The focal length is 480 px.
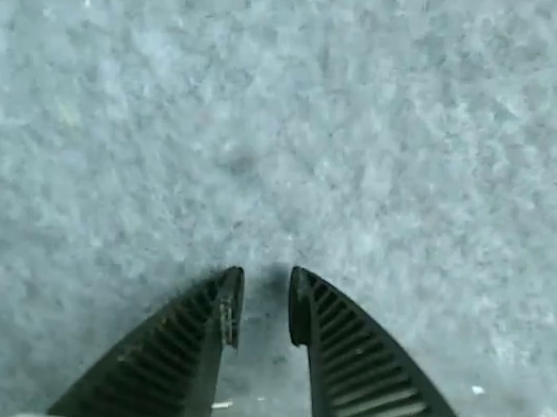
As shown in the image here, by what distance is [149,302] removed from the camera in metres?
0.124

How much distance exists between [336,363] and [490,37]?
80 mm

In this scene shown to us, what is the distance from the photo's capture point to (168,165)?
115mm

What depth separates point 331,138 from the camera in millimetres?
114

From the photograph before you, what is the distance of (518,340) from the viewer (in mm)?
128

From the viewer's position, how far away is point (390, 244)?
4.77 inches

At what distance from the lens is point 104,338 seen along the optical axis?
12.7cm

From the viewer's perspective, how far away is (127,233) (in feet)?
0.392

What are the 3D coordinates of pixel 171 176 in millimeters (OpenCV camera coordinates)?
(-26, -8, 116)

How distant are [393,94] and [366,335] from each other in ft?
0.182

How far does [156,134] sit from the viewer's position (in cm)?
11.4

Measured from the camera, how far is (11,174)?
0.115m

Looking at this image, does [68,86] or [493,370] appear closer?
[68,86]

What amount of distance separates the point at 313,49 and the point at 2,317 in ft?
0.337

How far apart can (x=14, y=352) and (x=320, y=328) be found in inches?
3.26

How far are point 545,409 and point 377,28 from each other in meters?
0.112

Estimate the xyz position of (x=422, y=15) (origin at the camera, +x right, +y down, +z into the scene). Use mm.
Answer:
(33, -44, 108)

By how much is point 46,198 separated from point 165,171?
3.0 centimetres

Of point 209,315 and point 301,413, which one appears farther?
point 301,413

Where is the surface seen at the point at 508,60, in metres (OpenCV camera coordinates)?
(0.053, -0.035, 0.111)

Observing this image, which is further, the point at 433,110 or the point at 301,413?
the point at 301,413
